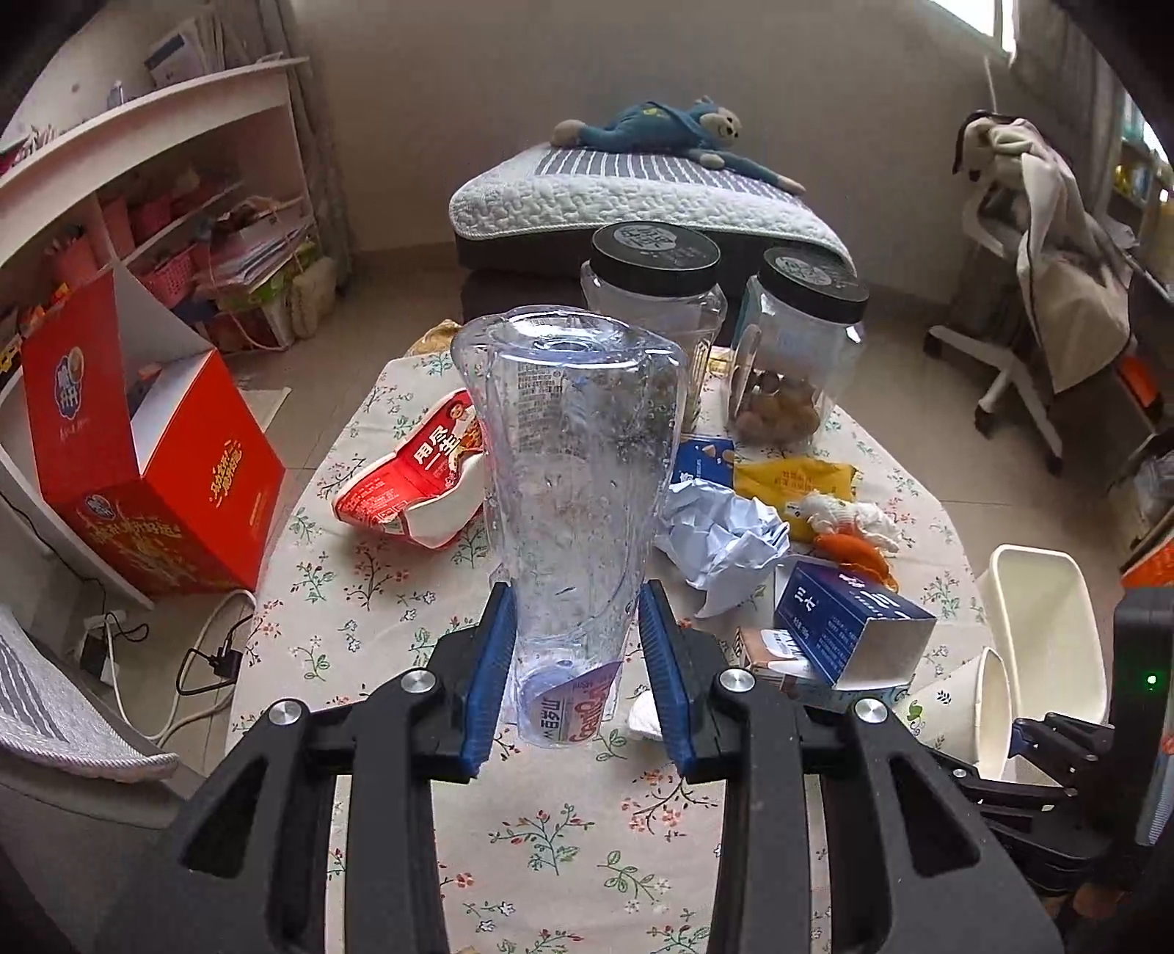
> How wide should I open the fingers to get around the small white wrapper near <698, 514>?
Roughly 7.2 cm.
